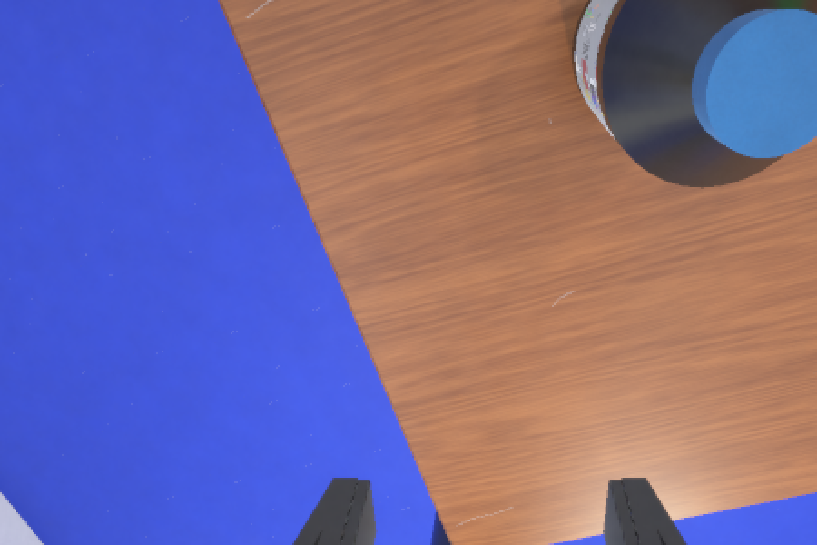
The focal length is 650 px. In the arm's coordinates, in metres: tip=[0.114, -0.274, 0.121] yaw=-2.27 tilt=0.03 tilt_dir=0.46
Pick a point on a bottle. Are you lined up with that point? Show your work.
Bottle: at (727, 80)
Where the gripper would land: (502, 194)
Offset right in the picture: about 0.051 m
Offset up in the picture: about 0.061 m
Picture right, in the arm's axes = (cos(yaw), sin(yaw)) = (cos(-2.27), sin(-2.27)) = (-0.644, -0.765)
Picture up, in the arm's axes = (-sin(yaw), cos(yaw)) = (0.765, -0.644)
Move = offset right * picture right + offset up * picture up = 0.051 * (-0.644, -0.765) + 0.061 * (0.765, -0.644) = (0.014, -0.078) m
Target = tip + move = (0.114, -0.274) + (0.014, -0.078) = (0.128, -0.352) m
Length of the move = sqrt(0.014^2 + (-0.078)^2) = 0.079 m
Lined up (within 0.02 m)? 0.079 >= 0.02, so no
